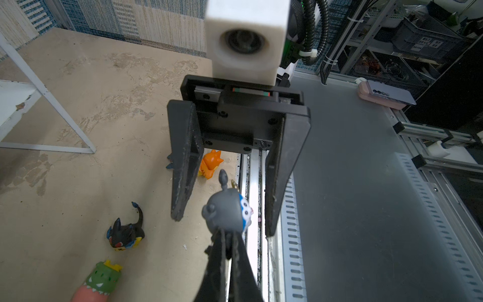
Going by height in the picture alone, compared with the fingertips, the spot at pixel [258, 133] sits higher.
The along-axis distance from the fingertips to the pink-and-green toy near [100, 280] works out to 2.9 in.
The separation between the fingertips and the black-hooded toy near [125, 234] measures 9.5 in.
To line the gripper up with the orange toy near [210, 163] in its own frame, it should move 1.6 in left and 4.3 in down.
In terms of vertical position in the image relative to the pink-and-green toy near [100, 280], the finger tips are further up.
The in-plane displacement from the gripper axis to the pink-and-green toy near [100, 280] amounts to 7.2 in left and 7.0 in down.
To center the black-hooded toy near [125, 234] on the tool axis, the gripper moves 6.2 in left and 5.5 in down.
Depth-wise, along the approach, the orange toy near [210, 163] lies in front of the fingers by 9.9 in.
